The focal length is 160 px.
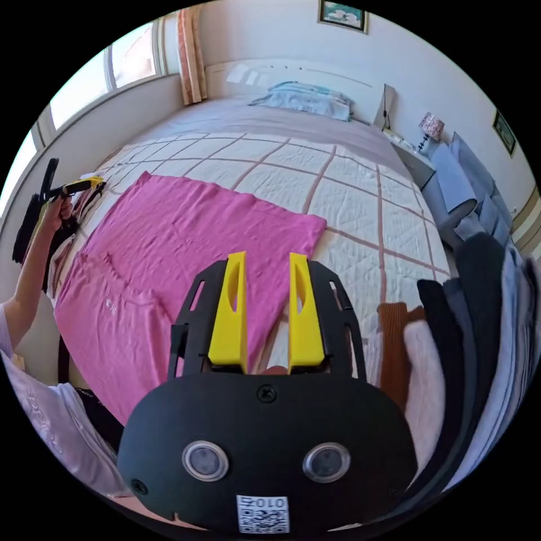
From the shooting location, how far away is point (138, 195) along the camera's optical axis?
0.317 m

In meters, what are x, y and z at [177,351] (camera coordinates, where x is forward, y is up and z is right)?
(0.061, -0.035, -0.044)

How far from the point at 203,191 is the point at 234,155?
7.57 inches

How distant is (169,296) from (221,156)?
1.413ft

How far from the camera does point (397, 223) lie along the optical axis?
0.298 meters

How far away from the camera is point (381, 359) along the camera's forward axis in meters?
0.154

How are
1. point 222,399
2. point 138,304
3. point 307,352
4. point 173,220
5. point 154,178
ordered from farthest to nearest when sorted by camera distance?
point 154,178 > point 173,220 > point 138,304 > point 307,352 > point 222,399

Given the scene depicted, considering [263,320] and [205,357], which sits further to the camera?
[263,320]

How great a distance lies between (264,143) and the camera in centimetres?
42.8

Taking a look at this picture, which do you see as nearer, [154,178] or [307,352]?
[307,352]

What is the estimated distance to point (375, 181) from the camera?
364 millimetres

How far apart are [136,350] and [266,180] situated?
425mm

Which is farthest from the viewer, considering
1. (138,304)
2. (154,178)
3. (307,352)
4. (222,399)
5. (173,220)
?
(154,178)

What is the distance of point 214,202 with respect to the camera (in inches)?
11.72

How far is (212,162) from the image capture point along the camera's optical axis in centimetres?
37.1

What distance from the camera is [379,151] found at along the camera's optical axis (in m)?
0.491

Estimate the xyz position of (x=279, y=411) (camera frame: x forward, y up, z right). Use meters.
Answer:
(0.040, -0.043, 0.003)

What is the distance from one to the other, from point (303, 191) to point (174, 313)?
1.140 ft

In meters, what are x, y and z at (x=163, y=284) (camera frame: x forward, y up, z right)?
(0.225, -0.013, -0.177)

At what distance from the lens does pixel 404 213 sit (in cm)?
31.6

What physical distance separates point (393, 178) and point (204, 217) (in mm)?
614

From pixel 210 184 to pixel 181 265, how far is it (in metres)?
0.212

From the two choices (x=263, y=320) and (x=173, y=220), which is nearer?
(x=263, y=320)
